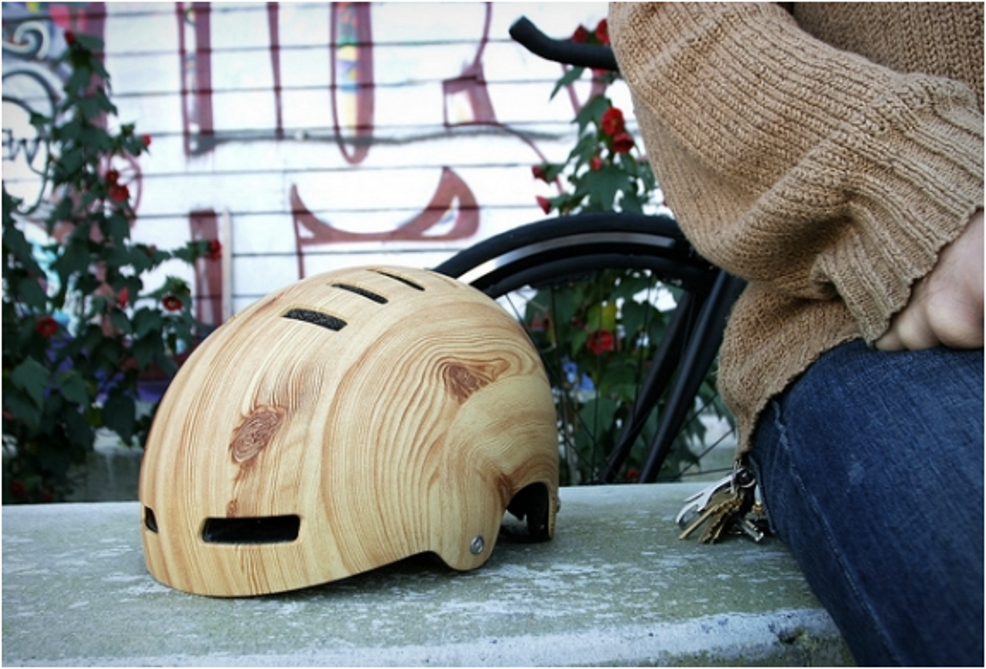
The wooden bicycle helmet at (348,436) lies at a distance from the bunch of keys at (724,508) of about 0.284 metres.
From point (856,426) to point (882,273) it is 0.087 metres.
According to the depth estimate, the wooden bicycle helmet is 0.959 metres from the camera.
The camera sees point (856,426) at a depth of 0.869 metres.
